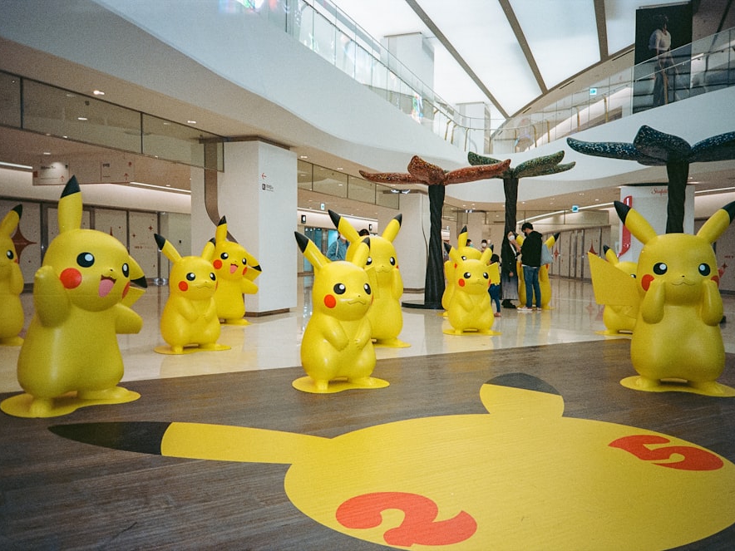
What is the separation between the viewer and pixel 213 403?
163 inches

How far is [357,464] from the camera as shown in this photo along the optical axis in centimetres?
296

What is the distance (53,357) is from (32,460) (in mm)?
1049

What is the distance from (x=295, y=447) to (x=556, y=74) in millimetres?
20261

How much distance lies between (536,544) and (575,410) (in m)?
2.11

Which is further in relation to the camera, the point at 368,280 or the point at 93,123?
the point at 93,123

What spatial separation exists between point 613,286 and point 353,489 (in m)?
3.45

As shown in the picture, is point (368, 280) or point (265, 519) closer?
point (265, 519)

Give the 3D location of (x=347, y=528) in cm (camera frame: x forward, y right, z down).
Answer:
(226, -8, 103)

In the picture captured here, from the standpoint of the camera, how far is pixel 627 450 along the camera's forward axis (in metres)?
3.21

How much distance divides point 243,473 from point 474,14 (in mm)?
15028

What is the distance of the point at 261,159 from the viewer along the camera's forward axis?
31.2 ft

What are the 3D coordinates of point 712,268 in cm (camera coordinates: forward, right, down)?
(456, 282, -6)

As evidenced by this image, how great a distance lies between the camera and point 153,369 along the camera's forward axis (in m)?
5.37

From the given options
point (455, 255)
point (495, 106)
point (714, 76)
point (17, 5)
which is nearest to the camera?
point (17, 5)

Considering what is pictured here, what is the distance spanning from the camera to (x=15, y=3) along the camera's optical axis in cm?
426

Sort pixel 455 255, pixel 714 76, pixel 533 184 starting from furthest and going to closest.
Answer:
1. pixel 533 184
2. pixel 714 76
3. pixel 455 255

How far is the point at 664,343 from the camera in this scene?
4586 millimetres

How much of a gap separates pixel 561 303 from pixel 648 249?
8569 mm

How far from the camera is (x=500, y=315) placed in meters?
10.3

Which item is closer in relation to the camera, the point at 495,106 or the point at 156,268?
the point at 156,268

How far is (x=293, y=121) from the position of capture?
28.7ft

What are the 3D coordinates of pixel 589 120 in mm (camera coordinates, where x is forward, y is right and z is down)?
(14986, 5977, -4194)
